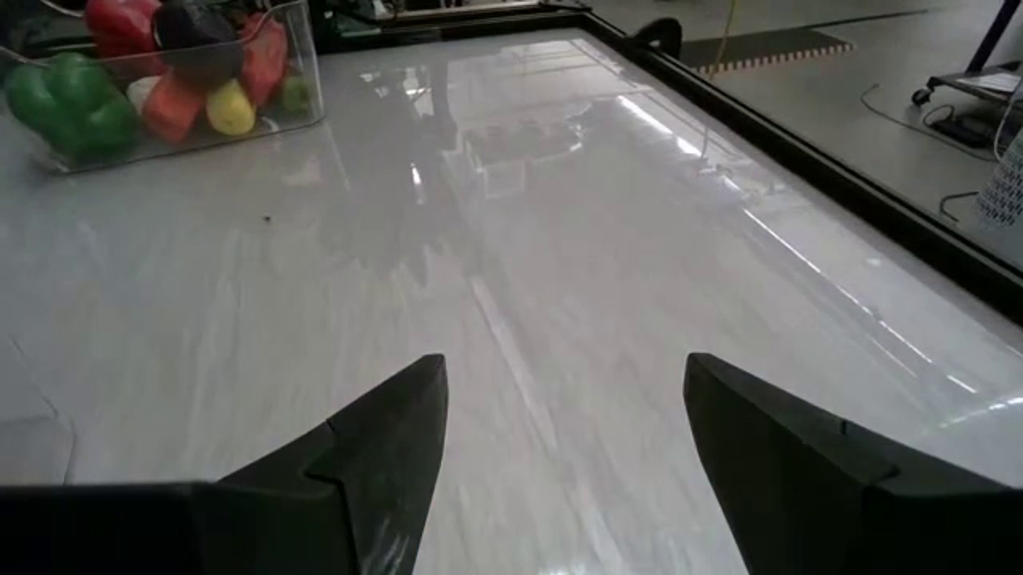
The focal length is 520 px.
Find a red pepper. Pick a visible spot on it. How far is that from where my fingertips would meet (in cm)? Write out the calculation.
Where the fingertips would meet: at (569, 380), depth ≈ 10.9 cm
Red pepper: at (267, 45), depth ≈ 44.1 cm
Ahead = object depth − fingertip depth = 44.1 − 10.9 = 33.2 cm
Right of the fingertips ≈ -22.6 cm
Down from the fingertips ≈ -23.0 cm
Distance = √(ahead² + right² + down²) = √(33.2² + (-22.6)² + (-23.0)²) = 46.3 cm
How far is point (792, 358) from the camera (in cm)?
27.4
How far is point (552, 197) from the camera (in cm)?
39.7
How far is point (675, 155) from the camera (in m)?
0.45
